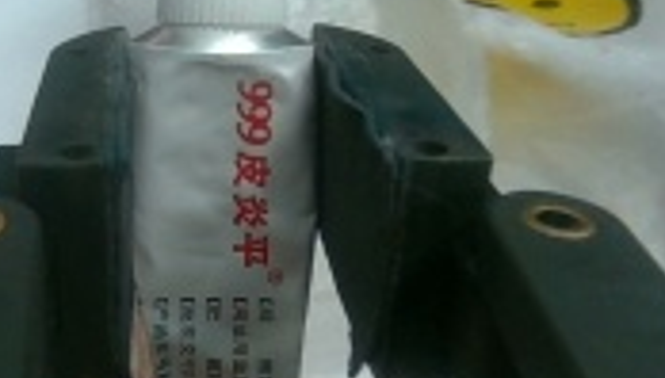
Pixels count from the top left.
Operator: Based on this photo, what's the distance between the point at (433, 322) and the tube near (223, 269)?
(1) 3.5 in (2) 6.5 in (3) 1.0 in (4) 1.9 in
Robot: 3
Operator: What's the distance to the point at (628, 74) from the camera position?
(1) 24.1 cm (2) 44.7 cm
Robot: 2
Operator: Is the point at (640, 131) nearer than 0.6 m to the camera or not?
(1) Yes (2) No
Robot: 1
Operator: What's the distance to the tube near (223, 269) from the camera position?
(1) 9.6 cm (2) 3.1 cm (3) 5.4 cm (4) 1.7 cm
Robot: 1
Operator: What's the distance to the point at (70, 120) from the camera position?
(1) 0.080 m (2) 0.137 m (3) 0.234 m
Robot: 1
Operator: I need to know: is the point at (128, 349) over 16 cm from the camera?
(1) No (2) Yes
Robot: 1
